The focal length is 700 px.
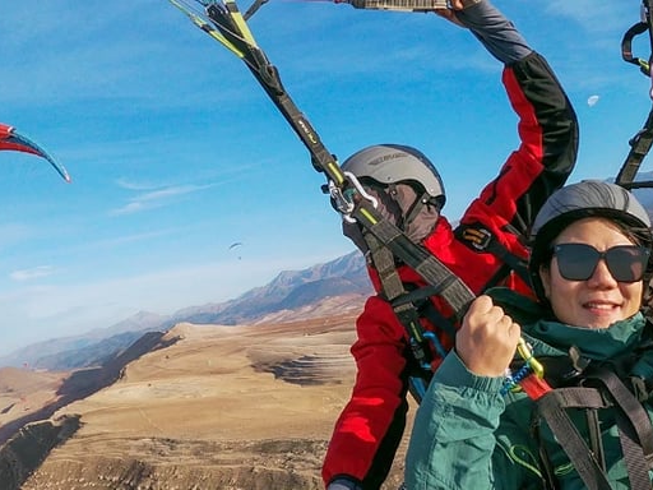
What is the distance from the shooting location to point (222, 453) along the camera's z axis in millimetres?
11623

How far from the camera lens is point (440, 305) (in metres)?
2.95

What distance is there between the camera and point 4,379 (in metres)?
76.5

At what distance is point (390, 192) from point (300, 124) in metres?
0.94

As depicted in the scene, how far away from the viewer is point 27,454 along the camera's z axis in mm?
17732

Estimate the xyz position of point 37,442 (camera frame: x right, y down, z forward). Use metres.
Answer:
(-7.25, 4.96, 17.79)

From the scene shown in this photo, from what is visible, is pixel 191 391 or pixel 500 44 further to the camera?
pixel 191 391

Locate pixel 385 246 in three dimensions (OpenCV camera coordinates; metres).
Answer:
(0.23, 0.01, 2.67)

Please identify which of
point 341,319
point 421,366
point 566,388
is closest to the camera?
point 566,388

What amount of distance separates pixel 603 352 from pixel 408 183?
165 centimetres

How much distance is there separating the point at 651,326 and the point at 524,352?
23.0 inches

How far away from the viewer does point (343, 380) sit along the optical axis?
20.3m

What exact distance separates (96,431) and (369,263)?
13973mm

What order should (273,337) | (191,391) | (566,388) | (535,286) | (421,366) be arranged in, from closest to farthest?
(566,388) < (535,286) < (421,366) < (191,391) < (273,337)

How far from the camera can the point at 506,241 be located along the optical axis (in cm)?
344

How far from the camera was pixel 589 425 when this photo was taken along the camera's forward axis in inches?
79.0

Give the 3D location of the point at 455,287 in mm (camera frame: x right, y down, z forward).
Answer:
(416, 137, 2246)

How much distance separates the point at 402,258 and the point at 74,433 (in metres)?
15.3

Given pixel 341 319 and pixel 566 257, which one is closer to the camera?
pixel 566 257

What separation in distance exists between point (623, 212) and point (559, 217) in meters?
0.20

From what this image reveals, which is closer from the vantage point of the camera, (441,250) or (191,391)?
(441,250)

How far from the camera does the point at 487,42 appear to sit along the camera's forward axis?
3470mm

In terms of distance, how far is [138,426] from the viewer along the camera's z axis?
1560 cm
